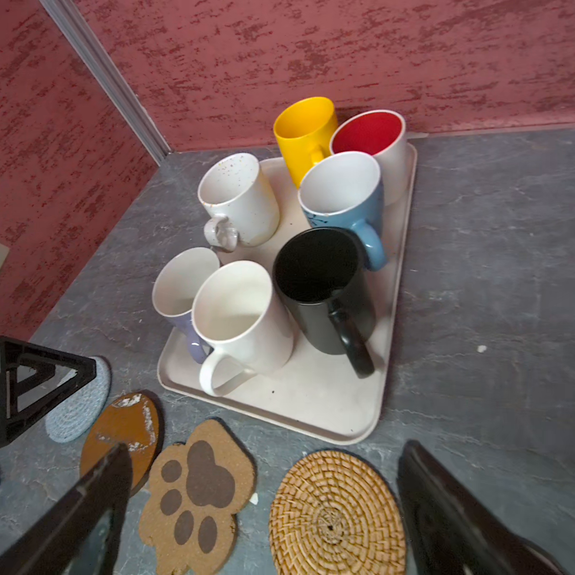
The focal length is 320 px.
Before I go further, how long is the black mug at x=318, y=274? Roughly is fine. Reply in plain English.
Physically, the black mug at x=318, y=274 is about 119 millimeters in length.
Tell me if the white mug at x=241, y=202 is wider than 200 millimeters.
No.
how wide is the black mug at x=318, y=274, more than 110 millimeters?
No.
